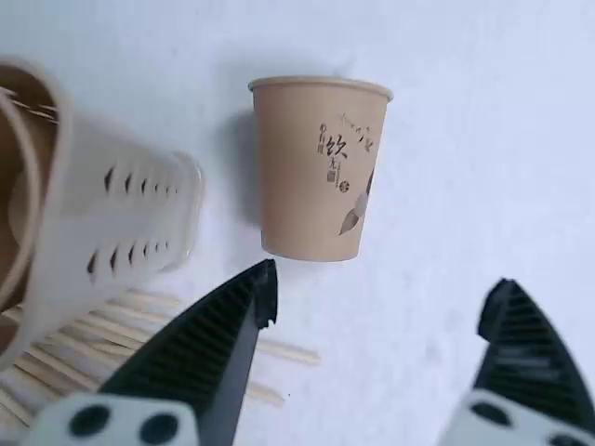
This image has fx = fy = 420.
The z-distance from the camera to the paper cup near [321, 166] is 19.5 cm.
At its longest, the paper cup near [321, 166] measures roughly 8.5 cm.
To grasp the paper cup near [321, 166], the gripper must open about 5.8 cm.
